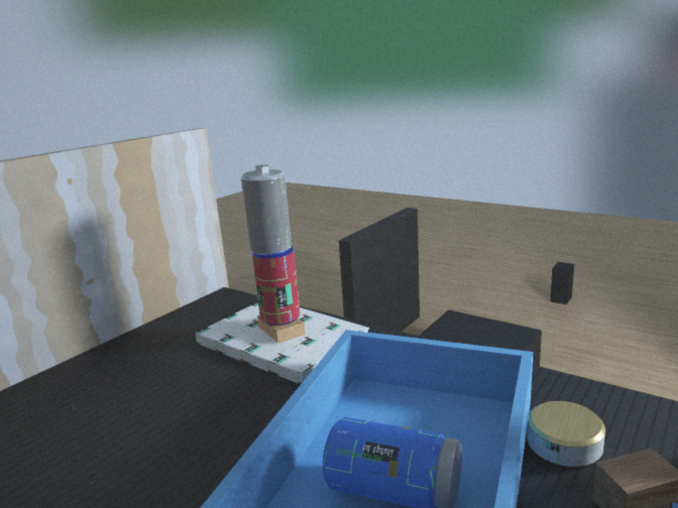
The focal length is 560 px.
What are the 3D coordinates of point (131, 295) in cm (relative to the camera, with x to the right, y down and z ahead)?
(-37.0, 7.5, 102.6)

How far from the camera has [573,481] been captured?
1.958 ft

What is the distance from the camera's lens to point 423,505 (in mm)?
547

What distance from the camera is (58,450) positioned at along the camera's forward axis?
2.368 feet

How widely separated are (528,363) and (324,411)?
265mm

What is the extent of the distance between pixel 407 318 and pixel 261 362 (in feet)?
6.901

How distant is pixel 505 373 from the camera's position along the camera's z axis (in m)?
0.724

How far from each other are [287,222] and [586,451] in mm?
515

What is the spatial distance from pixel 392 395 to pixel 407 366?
44 millimetres

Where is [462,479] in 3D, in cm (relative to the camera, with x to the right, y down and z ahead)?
(13.6, 24.7, 61.0)

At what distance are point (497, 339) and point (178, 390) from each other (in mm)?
1755

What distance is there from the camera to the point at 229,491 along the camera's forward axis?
0.524m

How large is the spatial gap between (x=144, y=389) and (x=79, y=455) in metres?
0.145

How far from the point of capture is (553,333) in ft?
9.038

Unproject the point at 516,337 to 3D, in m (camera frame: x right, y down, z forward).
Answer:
(0.747, 0.351, 2.333)

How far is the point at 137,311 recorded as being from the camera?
1041 mm

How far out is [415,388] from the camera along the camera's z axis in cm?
78.3

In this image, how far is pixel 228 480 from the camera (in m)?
0.536
